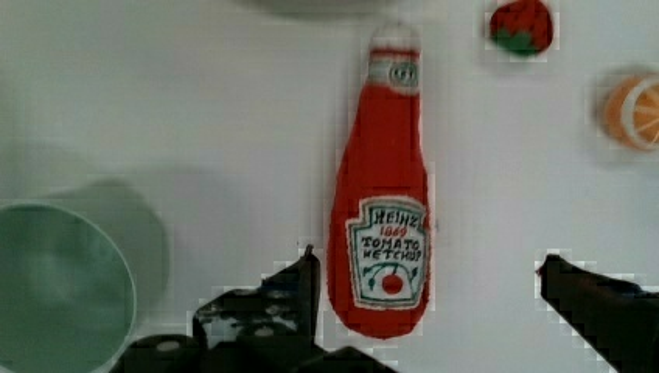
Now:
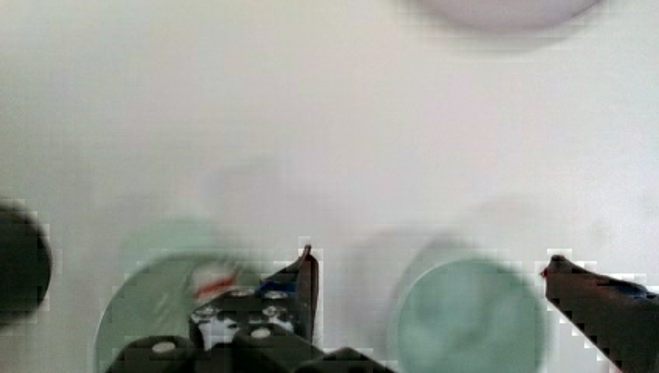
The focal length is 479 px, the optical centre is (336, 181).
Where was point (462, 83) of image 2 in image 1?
out of view
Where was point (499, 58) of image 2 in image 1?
out of view
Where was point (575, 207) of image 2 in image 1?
out of view
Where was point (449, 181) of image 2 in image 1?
out of view
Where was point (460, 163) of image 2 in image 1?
out of view
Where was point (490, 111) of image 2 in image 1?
out of view
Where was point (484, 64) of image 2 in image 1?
out of view
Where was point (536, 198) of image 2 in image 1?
out of view
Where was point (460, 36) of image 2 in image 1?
out of view
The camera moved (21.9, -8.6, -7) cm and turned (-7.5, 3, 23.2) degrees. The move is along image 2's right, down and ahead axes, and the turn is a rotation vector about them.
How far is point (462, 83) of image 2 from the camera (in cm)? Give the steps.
Same point in image 1: out of view, so can't triangulate
Depth by eye ≈ 39.0 cm
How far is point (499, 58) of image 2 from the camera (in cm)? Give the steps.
Same point in image 1: out of view, so can't triangulate
Depth by eye ≈ 39.3 cm
